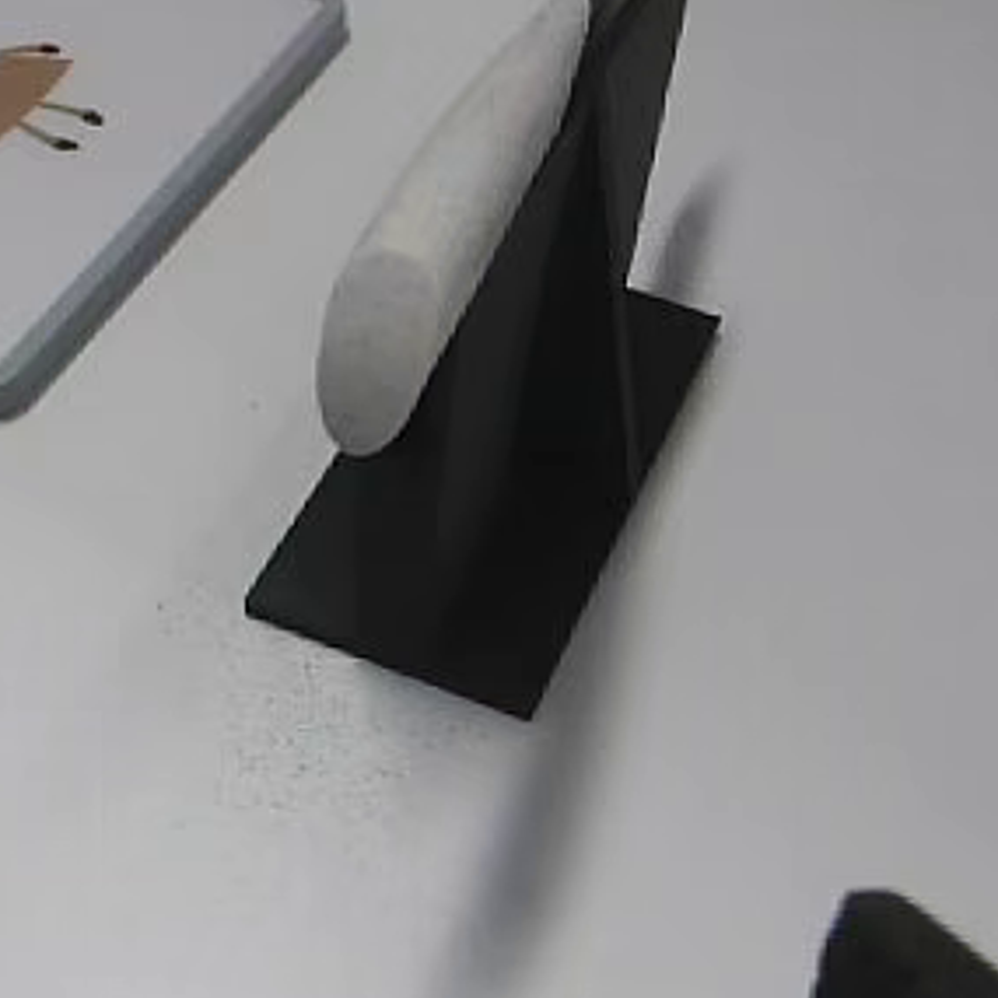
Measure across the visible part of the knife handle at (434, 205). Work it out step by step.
True span ≈ 2.1 cm
Endpoints: (395, 185), (501, 240)
Span in pixels = √((501 − 395)² + (240 − 185)²) = 119 px
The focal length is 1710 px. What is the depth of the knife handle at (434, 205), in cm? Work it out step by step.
Depth = focal length × true span ÷ span in pixels = 1710 × 2.1 ÷ 119 = 30.2 cm
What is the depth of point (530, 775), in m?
0.41
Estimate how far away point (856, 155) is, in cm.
55.1
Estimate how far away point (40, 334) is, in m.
0.48
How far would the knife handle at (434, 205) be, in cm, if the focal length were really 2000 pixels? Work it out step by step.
Depth = focal length × true span ÷ span in pixels = 2000 × 2.1 ÷ 119 = 35.3 cm
